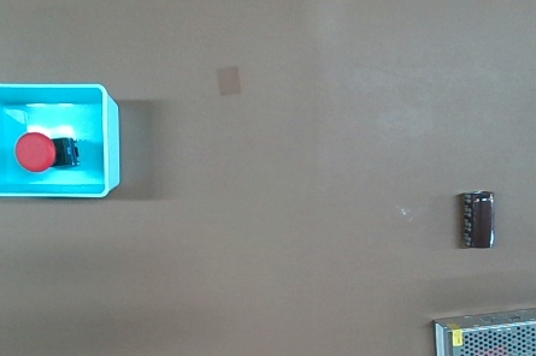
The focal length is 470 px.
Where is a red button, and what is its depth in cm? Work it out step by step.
Position in the image: (36, 149)
Edges: (16, 152), (56, 152)
Span in the image = 56 - 16 = 40 px
Physical span: about 3.7 cm
Distance from the camera = focal length * physical span / span in the image = 470 * 3.7 / 40 = 43.5 cm
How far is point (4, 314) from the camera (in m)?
0.548
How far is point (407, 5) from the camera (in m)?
0.503
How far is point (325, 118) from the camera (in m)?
0.519
